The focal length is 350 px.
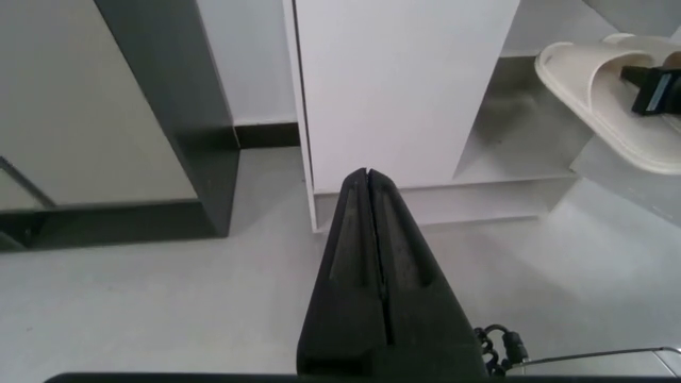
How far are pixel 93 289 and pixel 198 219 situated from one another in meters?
0.221

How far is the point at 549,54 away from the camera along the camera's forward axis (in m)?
0.384

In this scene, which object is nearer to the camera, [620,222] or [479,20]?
[479,20]

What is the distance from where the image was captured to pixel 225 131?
704 millimetres

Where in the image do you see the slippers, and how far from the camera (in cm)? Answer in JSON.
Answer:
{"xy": [601, 85], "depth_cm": 34.0}

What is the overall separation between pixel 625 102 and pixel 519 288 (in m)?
0.394

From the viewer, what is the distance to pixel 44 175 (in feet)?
1.638

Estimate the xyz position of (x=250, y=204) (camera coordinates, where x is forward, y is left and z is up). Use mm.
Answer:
(723, 183, -17)

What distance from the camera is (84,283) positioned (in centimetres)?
63.0

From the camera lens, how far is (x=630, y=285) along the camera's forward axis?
0.626 metres

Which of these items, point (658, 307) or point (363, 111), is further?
point (658, 307)

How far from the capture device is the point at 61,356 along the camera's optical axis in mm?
562

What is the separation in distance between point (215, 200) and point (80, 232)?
285 millimetres

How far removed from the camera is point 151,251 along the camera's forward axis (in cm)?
66.4

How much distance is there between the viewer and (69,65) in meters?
0.369

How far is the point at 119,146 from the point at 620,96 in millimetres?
582

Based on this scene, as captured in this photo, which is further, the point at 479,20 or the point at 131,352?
the point at 131,352

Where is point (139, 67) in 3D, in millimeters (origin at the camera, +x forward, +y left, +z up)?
(388, 224, 145)
